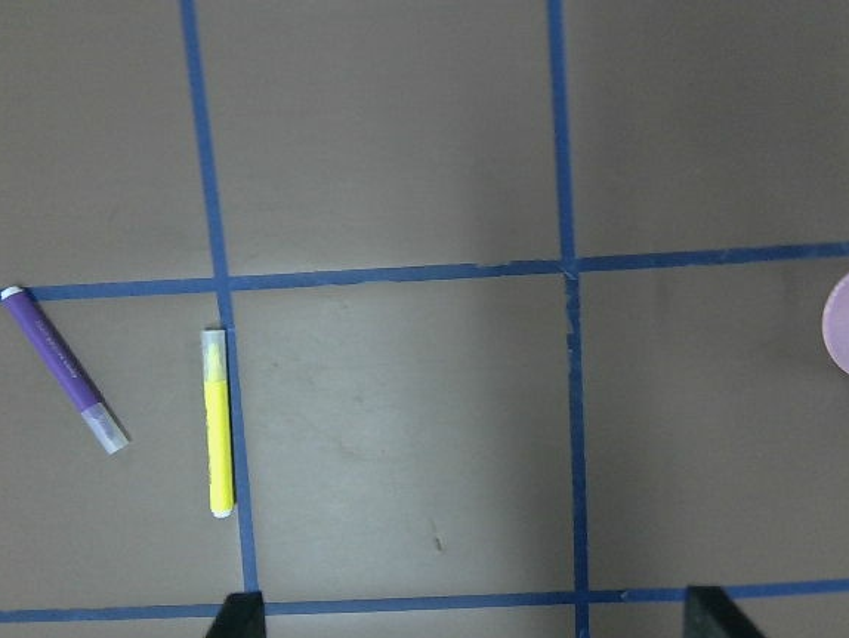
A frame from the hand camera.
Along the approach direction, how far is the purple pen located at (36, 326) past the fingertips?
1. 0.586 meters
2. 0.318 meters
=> 2
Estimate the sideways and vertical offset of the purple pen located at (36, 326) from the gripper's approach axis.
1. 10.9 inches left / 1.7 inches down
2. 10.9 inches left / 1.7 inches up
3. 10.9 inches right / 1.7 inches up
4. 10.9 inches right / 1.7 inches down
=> 2
